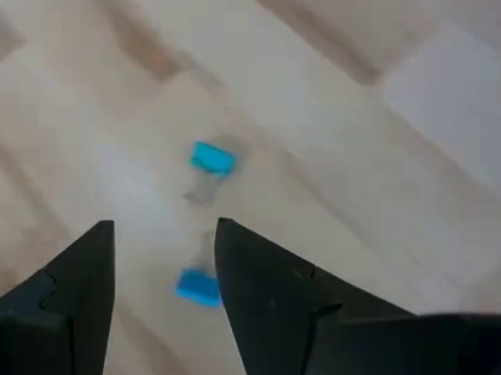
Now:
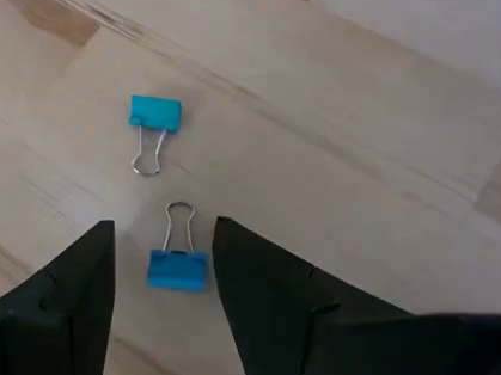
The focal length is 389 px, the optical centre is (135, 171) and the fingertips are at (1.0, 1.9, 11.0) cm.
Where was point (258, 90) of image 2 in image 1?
[301, 158]
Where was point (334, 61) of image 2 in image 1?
[373, 147]
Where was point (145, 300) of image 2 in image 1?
[173, 306]
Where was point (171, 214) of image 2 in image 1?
[206, 243]
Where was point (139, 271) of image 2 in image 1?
[169, 282]
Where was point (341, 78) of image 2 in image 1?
[374, 164]
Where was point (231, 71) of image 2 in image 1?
[283, 136]
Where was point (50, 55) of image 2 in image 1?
[136, 85]
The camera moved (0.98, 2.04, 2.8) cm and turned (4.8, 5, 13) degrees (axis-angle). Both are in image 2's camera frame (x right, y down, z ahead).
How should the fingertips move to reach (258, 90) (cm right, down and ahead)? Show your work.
Same point in image 1: (301, 158)
Lens distortion: small
Corrected for the turn = (301, 158) rotated by (-4.8, -5, -13) degrees = (259, 158)
Disparity in y = 158 - 90 = 68 px
Pixels from centre = 158 - 171 = -13 px
Depth = (focal length · move down - pixels from centre · move ahead) / disparity = (389 · 2.04 - (-13) · 2.8) / 68 = (793.56 - (-36.4)) / 68 = 829.96 / 68 = 12.2 cm
Right of the camera = (x - centre x) · depth / focal length = (258 - 135) · 12.2 / 389 = 3.9 cm
Down from the camera = (y - centre y) · depth / focal length = (90 - 171) · 12.2 / 389 = -2.5 cm
From the fingertips = (right, down, depth) - fingertips = (3.9, -2.5, 12.2) - (1.0, 1.9, 11.0) = (2.9, -4.4, 1.2) cm
Would the fingertips close on that exact spot? no
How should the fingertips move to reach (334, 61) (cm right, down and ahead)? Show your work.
Same point in image 1: (373, 147)
Lens distortion: small
Corrected for the turn = (373, 147) rotated by (-4.8, -5, -13) degrees = (320, 133)
Disparity in y = 133 - 61 = 72 px
Pixels from centre = 133 - 171 = -38 px
Depth = (focal length · move down - pixels from centre · move ahead) / disparity = (389 · 2.04 - (-38) · 2.8) / 72 = (793.56 - (-106.4)) / 72 = 899.96 / 72 = 12.5 cm
Right of the camera = (x - centre x) · depth / focal length = (334 - 135) · 12.5 / 389 = 6.4 cm
Down from the camera = (y - centre y) · depth / focal length = (61 - 171) · 12.5 / 389 = -3.5 cm
From the fingertips = (right, down, depth) - fingertips = (6.4, -3.5, 12.5) - (1.0, 1.9, 11.0) = (5.4, -5.4, 1.5) cm
Would the fingertips close on that exact spot? no
